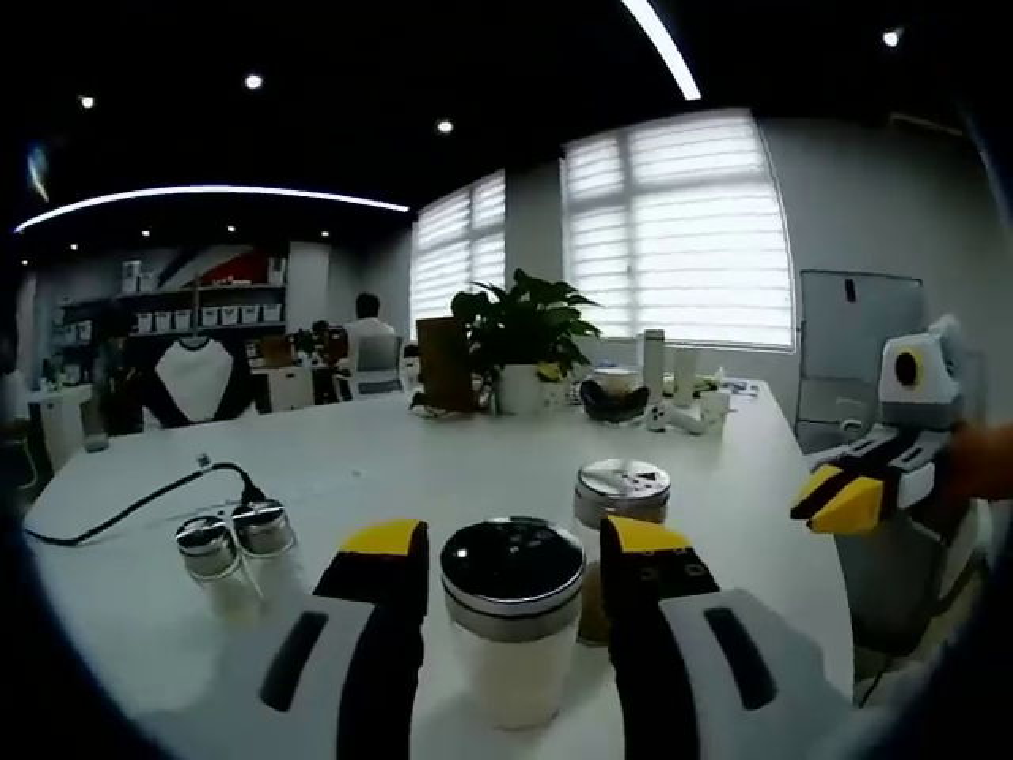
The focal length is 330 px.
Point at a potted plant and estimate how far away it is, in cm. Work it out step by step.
Location: (523, 328)
Edge pixels: (472, 359), (582, 320)
Apparent size = sqrt((582 - 472)^2 + (359 - 320)^2) = 117 px
Actual size: about 28.9 cm
Depth = focal length * actual size / apparent size = 330 * 28.9 / 117 = 81.5 cm
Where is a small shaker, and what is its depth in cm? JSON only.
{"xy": [265, 534], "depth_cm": 14.7}
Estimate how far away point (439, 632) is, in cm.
17.4
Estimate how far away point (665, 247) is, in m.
2.03
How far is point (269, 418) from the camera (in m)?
0.72
